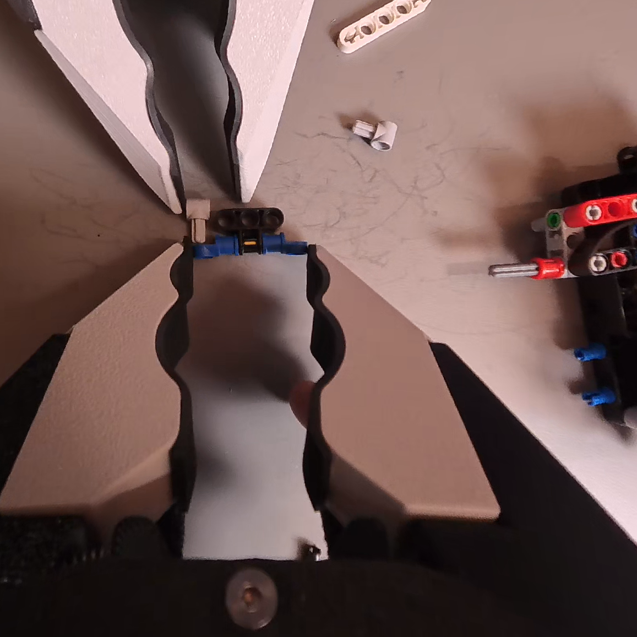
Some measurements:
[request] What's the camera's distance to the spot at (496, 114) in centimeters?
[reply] 17.4 cm
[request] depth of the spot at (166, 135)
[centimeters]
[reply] 12.0 cm
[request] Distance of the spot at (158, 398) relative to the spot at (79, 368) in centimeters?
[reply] 1.8 cm
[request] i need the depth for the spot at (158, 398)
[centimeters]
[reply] 7.7 cm
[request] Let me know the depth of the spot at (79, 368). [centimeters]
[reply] 8.0 cm
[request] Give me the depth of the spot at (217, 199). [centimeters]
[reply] 15.1 cm
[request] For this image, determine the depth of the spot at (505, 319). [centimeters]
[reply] 17.5 cm
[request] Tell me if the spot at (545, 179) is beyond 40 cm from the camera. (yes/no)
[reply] No
